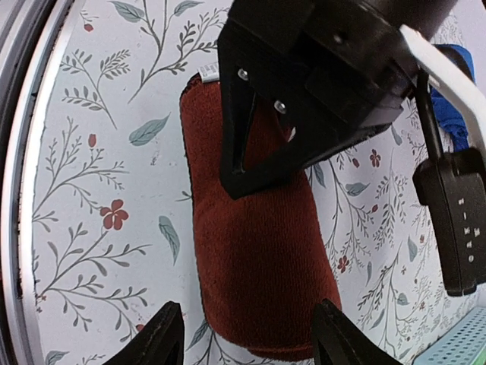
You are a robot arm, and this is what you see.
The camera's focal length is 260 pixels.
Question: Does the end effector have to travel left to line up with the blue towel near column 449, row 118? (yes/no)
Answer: no

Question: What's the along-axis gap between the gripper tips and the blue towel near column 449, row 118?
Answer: about 19.3 cm

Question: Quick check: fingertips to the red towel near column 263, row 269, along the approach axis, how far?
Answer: about 2.2 cm

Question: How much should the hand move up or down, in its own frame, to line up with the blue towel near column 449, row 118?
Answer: up by 5.3 cm

